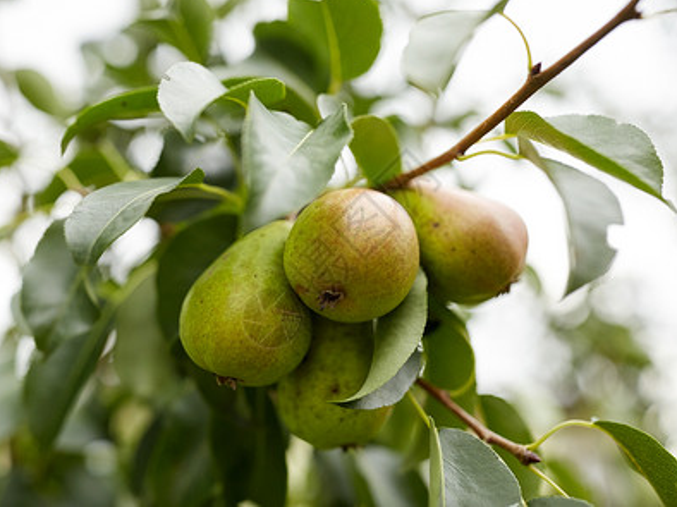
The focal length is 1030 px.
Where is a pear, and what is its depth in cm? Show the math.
Location: (246, 313)
Edges: (236, 384), (260, 227)
Span in the image = √((260 - 236)² + (384 - 227)²) = 159 px
Actual span ≈ 7.1 cm
Distance from the camera = focal length · actual span / span in the image = 1030 · 7.1 / 159 = 46.0 cm
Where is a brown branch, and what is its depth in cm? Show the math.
Location: (480, 427)
Edges: (418, 380), (535, 463)
Span in the image = √((535 - 418)² + (463 - 380)²) = 143 px
Actual span ≈ 7.0 cm
Distance from the camera = focal length · actual span / span in the image = 1030 · 7.0 / 143 = 50.4 cm
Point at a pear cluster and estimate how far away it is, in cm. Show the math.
Location: (341, 296)
Edges: (203, 368), (506, 207)
Span in the image = √((506 - 203)² + (368 - 207)²) = 343 px
Actual span ≈ 15.6 cm
Distance from the camera = focal length · actual span / span in the image = 1030 · 15.6 / 343 = 46.8 cm
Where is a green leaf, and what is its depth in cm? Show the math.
Location: (597, 145)
Edges: (511, 114), (662, 171)
Span in the image = √((662 - 511)² + (171 - 114)²) = 161 px
Actual span ≈ 7.2 cm
Distance from the camera = focal length · actual span / span in the image = 1030 · 7.2 / 161 = 46.1 cm
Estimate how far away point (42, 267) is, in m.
0.544
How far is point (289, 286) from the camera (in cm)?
47.4
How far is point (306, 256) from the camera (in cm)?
45.2
